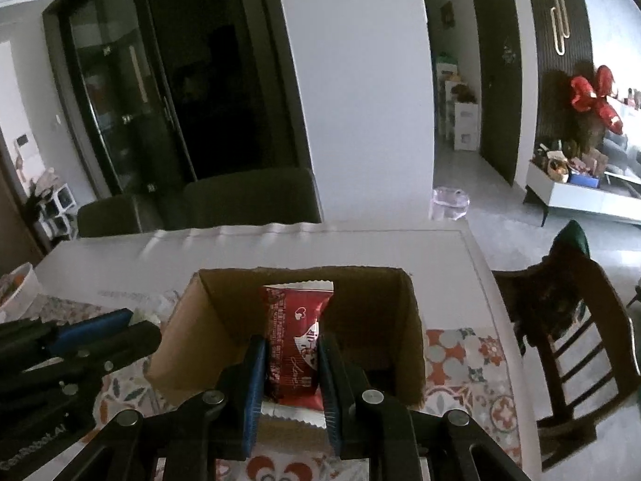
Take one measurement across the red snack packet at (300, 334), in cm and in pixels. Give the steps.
True span ~ 4.8 cm
Opposite edges: (298, 282), (303, 396)
Span in pixels = sqrt((303 - 298)**2 + (396 - 282)**2) = 114 px
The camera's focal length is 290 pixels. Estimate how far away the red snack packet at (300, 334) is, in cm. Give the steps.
Distance = focal length * true span / span in pixels = 290 * 4.8 / 114 = 12.2 cm
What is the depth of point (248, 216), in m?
0.709
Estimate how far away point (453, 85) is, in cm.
258.2
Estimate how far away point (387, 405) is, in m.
0.074
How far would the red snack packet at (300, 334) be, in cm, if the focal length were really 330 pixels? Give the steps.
Distance = focal length * true span / span in pixels = 330 * 4.8 / 114 = 13.9 cm
